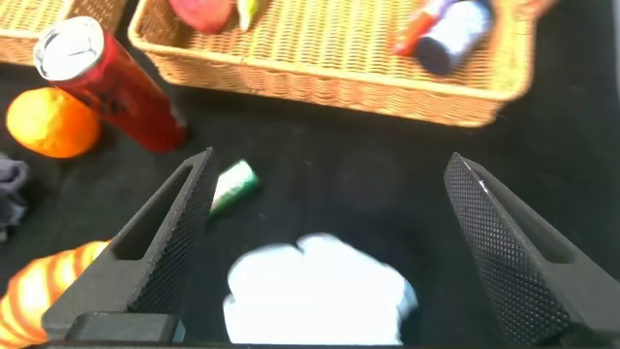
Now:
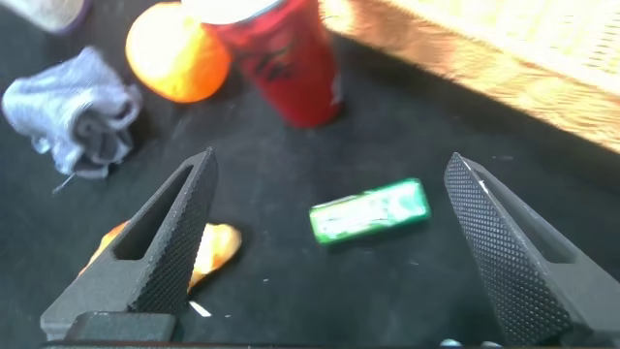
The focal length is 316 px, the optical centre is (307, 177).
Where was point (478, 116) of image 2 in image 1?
[277, 112]
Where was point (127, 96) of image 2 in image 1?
[13, 163]
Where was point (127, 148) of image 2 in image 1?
[22, 209]
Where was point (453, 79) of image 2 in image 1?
[256, 94]
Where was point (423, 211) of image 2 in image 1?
[255, 179]
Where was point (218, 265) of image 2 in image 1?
hidden
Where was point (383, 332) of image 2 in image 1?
hidden
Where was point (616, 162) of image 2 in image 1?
[359, 115]
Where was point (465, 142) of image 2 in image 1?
[274, 130]
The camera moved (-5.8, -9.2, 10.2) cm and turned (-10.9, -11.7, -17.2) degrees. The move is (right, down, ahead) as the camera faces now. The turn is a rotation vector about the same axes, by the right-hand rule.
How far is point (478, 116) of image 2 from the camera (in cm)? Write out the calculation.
In image 1: (277, 112)
Lens distortion: small
Corrected for the turn = (277, 112) rotated by (10.9, 11.7, 17.2) degrees = (373, 49)
Shift in x = 373 - 478 = -105 px
Pixels from centre = 373 - 307 = 66 px
Depth = (focal length * move right - pixels from centre * move ahead) / shift = (316 * (-5.8) - 66 * 10.2) / (-105) = (-1832.8 - 673.2) / (-105) = -2506 / (-105) = 23.9 cm
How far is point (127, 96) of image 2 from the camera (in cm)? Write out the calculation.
In image 1: (13, 163)
Lens distortion: small
Corrected for the turn = (13, 163) rotated by (10.9, 11.7, 17.2) degrees = (127, 39)
Shift in y = 39 - 96 = -57 px
Pixels from centre = 39 - 177 = -138 px
Depth = (focal length * move down - pixels from centre * move ahead) / shift = (316 * (-9.2) - (-138) * 10.2) / (-57) = (-2907.2 - (-1407.6)) / (-57) = -1499.6 / (-57) = 26.3 cm
